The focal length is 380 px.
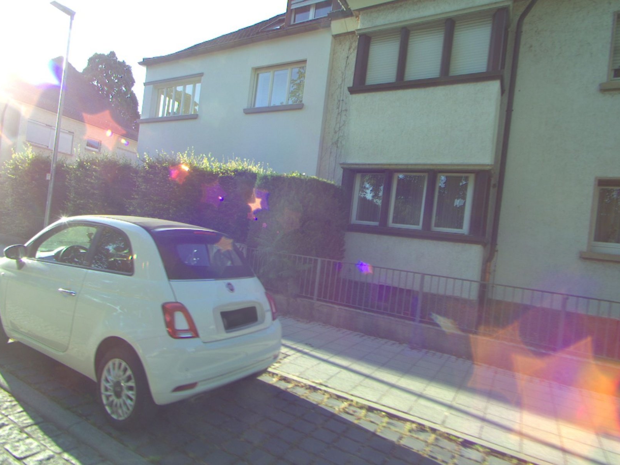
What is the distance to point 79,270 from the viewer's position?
327cm

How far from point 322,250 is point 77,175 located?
7.92 metres

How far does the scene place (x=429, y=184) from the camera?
810 centimetres

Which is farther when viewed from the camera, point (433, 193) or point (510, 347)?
point (433, 193)

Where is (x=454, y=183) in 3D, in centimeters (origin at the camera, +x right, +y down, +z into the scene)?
(323, -105, 881)

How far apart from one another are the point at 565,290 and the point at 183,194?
829cm

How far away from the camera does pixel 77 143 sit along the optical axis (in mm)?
24109

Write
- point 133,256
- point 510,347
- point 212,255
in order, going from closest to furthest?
point 133,256 → point 212,255 → point 510,347

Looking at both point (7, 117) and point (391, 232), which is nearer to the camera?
point (391, 232)

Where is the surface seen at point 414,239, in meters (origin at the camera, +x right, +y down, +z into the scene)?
(2.19, 0.14, 8.21)

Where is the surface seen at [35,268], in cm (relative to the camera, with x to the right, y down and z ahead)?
(-260, 33, 349)

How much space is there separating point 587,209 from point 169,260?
25.9 ft

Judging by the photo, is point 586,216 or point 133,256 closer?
point 133,256

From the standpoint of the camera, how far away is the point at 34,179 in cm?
1201

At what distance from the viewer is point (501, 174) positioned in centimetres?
816

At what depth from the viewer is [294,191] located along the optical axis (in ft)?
24.1

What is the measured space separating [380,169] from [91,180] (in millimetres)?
7954

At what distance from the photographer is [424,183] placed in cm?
908

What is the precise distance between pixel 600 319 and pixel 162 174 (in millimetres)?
9575

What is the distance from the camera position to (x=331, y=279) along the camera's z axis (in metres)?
7.15

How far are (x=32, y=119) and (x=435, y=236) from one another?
2422 centimetres

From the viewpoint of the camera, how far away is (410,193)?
9.26 metres

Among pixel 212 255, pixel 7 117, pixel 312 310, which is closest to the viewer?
pixel 212 255
